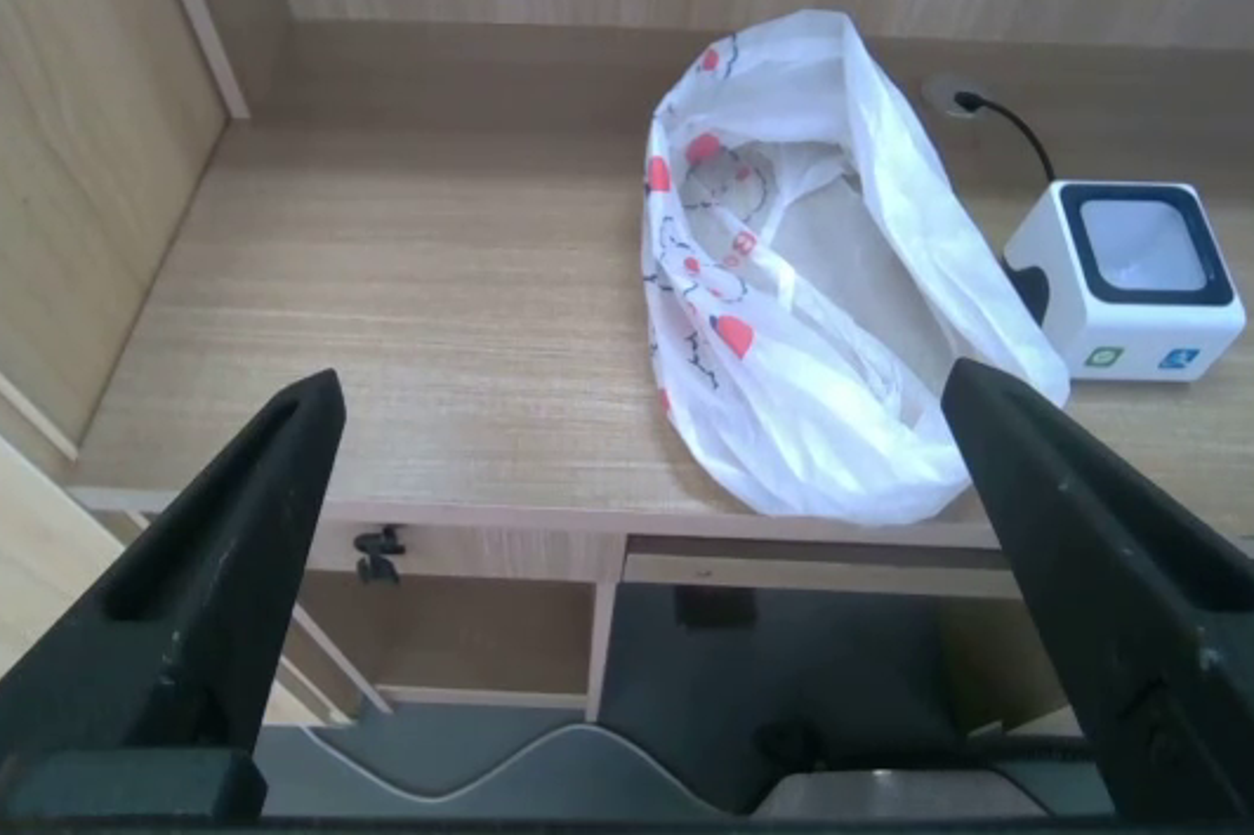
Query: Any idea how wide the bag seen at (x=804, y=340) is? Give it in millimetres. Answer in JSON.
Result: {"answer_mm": 206}
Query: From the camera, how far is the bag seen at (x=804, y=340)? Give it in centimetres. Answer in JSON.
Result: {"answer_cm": 38.2}
